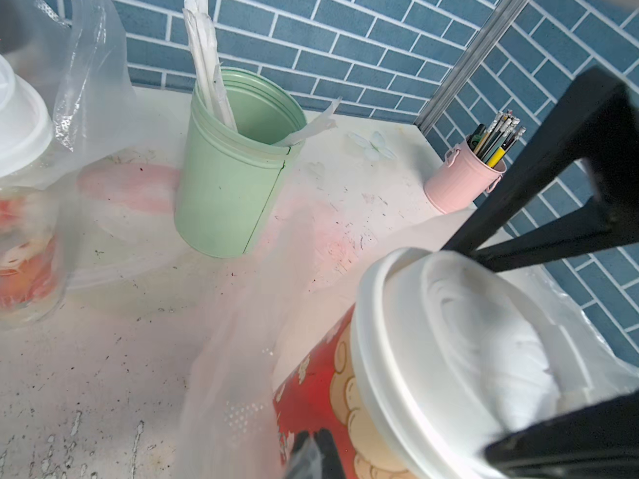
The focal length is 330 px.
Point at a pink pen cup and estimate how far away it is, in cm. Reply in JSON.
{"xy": [465, 177], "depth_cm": 60.5}
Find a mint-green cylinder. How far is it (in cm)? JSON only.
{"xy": [234, 169], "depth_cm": 29.5}
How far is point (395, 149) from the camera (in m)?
0.72
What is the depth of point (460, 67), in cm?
77.8
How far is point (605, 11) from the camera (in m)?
0.58
